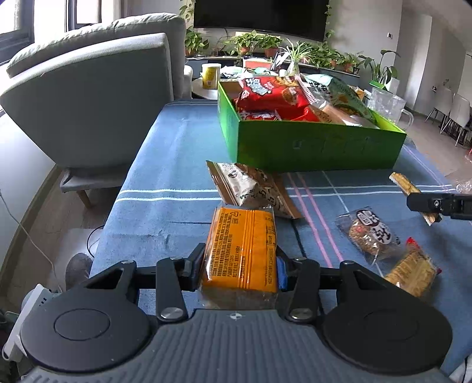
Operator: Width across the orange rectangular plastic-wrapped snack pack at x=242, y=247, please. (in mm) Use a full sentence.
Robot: The width of the orange rectangular plastic-wrapped snack pack at x=242, y=247 is 41 mm.
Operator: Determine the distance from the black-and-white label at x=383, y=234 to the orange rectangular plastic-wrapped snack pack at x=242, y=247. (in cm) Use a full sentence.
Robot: From the black-and-white label at x=383, y=234 to the orange rectangular plastic-wrapped snack pack at x=242, y=247 it is 13.7 cm.
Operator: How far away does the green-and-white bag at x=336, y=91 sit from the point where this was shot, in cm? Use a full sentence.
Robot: The green-and-white bag at x=336, y=91 has a depth from the camera of 30.4 cm.
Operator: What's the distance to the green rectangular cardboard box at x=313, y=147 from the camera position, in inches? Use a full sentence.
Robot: The z-distance from the camera to the green rectangular cardboard box at x=313, y=147 is 10.1 in.
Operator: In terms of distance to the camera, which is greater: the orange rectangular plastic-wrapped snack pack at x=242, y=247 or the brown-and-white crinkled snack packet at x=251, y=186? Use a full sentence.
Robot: Between the brown-and-white crinkled snack packet at x=251, y=186 and the orange rectangular plastic-wrapped snack pack at x=242, y=247, the one that lies farther from the camera is the brown-and-white crinkled snack packet.
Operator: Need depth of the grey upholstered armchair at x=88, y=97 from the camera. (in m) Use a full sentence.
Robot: From the viewpoint of this photo, the grey upholstered armchair at x=88, y=97 is 0.444 m away.
